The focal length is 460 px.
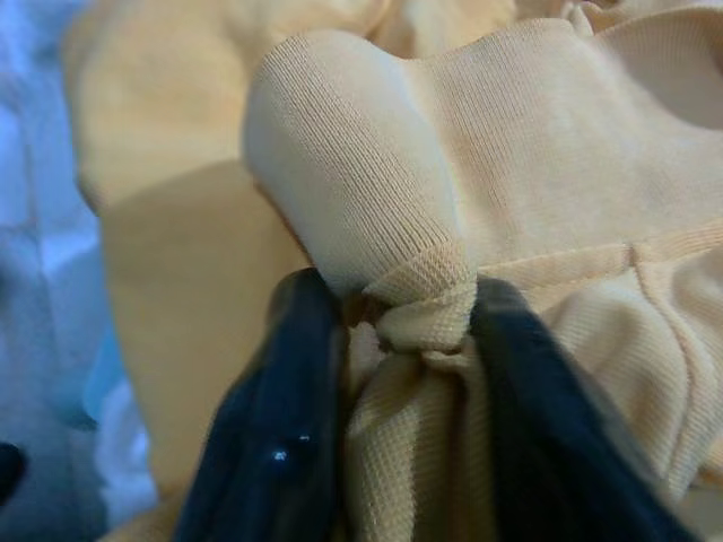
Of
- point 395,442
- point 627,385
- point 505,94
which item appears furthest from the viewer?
point 505,94

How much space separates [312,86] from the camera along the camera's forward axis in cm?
8.7

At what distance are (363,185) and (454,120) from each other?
42 mm

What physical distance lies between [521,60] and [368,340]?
86mm

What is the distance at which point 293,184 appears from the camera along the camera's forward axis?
9.1 centimetres

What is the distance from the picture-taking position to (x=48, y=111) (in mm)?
656

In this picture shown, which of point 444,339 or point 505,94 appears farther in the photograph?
point 505,94

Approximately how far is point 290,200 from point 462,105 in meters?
0.050

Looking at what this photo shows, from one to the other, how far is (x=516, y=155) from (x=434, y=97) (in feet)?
0.079

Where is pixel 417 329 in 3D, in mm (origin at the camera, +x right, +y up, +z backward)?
(8, -9, -71)

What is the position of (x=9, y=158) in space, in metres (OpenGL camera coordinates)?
(-0.484, 0.154, -0.622)

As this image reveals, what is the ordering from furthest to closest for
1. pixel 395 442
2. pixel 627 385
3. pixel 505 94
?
pixel 505 94 → pixel 627 385 → pixel 395 442

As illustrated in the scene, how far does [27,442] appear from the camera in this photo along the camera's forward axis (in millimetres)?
574

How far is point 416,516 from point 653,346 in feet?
0.193

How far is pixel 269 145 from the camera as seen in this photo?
93 millimetres

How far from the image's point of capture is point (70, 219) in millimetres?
643

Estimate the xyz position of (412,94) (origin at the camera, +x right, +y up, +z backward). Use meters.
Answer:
(0.011, 0.041, -0.106)

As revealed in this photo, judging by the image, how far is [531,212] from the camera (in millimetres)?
106

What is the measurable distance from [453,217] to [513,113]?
5.0 cm

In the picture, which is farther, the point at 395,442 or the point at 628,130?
the point at 628,130

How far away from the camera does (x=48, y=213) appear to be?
0.632 meters

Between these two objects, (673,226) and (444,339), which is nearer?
(444,339)

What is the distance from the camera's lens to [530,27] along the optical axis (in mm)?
121
